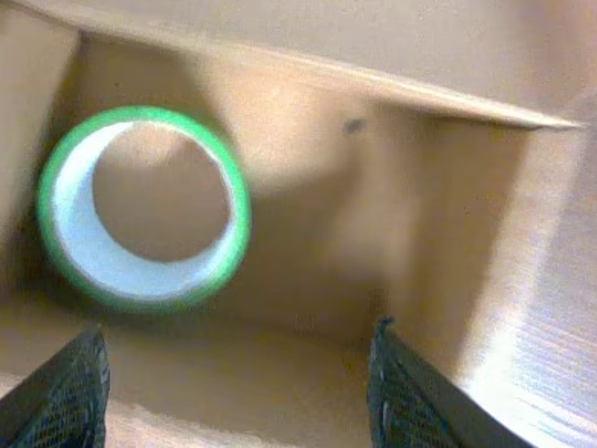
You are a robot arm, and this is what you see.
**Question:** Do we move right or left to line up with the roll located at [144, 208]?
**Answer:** left

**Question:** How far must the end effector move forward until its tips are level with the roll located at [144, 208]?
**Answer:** 15.7cm

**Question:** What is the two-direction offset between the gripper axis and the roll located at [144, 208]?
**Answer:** left by 5.1cm, down by 5.5cm

